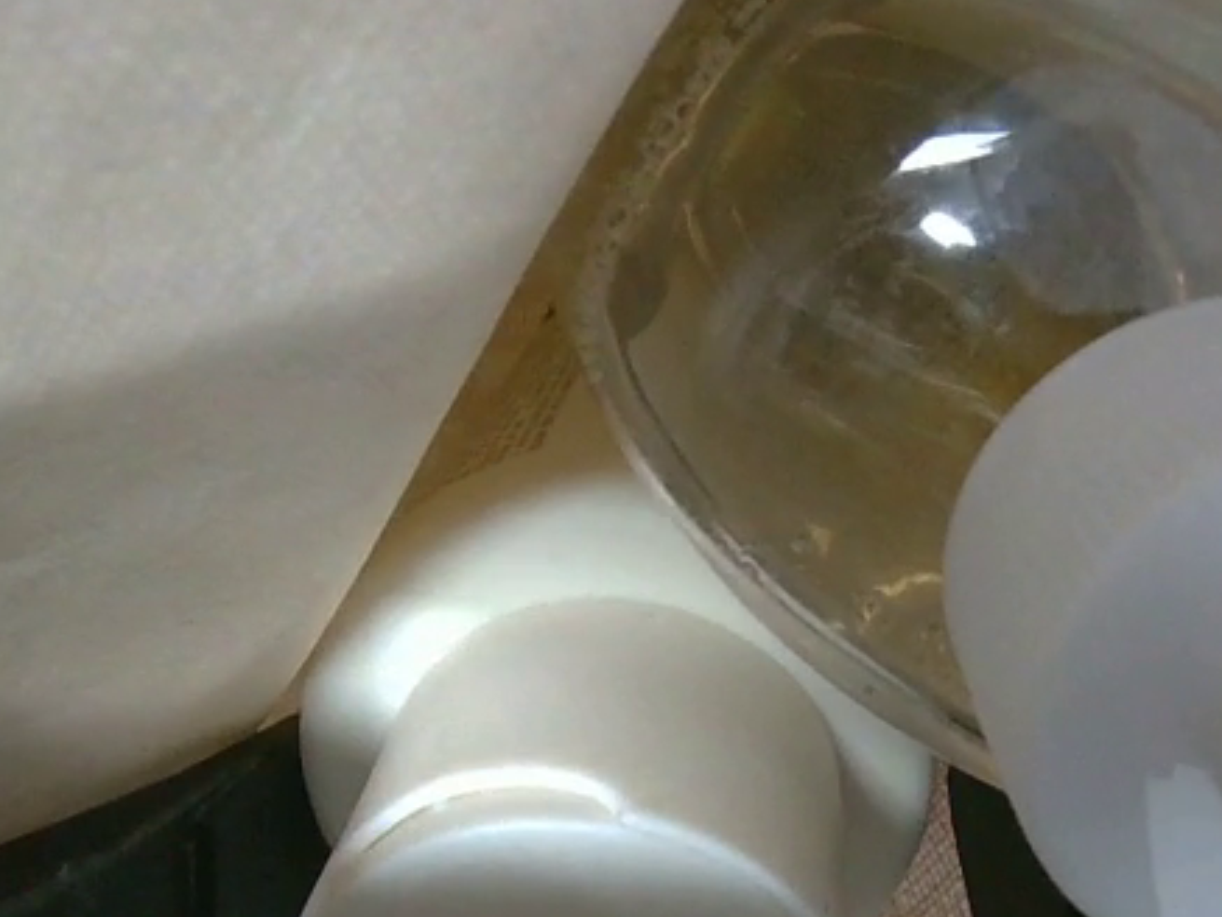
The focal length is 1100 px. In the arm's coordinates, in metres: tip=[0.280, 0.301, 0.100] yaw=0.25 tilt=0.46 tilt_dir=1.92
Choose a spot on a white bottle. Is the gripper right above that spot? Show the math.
White bottle: pixel (616, 831)
Where the gripper would land: (680, 711)
Gap right in the image ≈ 0.000 m
Gap up in the image ≈ 0.027 m, after correcting for the viewing angle (in raw pixels, the point is below the landing spot)
Image right, in the arm's axes = (cos(yaw), sin(yaw)) = (cos(0.25), sin(0.25)) = (0.969, 0.247)
Image up, in the arm's axes = (-sin(yaw), cos(yaw)) = (-0.247, 0.969)
Move = gap right * image right + gap up * image up = 0.000 * (0.969, 0.247) + 0.027 * (-0.247, 0.969) = (-0.007, 0.026) m
Target = tip + move = (0.280, 0.301) + (-0.007, 0.026) = (0.273, 0.327) m
Length of the move = sqrt((-0.007)^2 + 0.026^2) = 0.027 m
Lined up (within 0.02 m)? 0.027 >= 0.02, so no
